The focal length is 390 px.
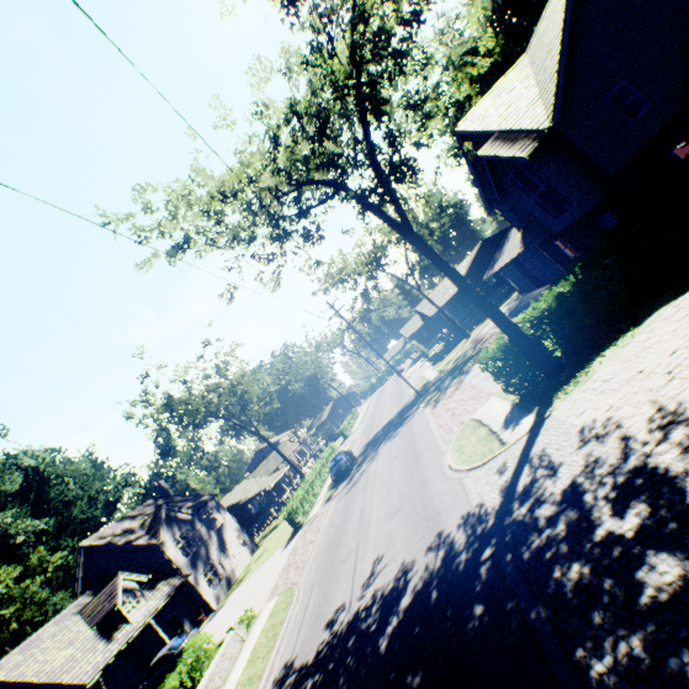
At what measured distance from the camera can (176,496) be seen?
4105cm

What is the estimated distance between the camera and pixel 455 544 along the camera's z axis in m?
10.2

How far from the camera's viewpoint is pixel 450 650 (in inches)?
286

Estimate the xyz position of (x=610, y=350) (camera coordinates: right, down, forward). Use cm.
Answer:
(825, 22, 1267)

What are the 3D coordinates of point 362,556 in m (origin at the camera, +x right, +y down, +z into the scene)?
(0.67, 7.99, 14.63)

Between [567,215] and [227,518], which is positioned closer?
[567,215]

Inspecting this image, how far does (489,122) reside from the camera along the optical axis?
70.0ft

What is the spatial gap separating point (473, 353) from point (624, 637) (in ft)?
93.2

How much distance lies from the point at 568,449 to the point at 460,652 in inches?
208

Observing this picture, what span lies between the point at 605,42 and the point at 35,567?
6265cm

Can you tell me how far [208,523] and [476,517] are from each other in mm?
37637

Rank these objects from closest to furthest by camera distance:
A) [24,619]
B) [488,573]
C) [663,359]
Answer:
[488,573] < [663,359] < [24,619]

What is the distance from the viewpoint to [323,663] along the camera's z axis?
10.4 m

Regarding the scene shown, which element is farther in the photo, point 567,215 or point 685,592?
point 567,215

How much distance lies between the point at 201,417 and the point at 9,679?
23.6 metres

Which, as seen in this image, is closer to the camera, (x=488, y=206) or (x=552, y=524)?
(x=552, y=524)

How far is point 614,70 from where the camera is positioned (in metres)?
17.9

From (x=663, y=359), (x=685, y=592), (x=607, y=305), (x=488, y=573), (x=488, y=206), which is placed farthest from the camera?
(x=488, y=206)

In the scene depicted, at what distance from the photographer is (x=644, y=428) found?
8334 mm

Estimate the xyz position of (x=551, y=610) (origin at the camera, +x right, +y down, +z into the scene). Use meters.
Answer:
(3.27, 4.23, 6.29)

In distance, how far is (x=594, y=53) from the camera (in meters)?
18.0

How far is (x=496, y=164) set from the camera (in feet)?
70.7

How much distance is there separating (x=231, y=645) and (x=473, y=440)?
1362cm
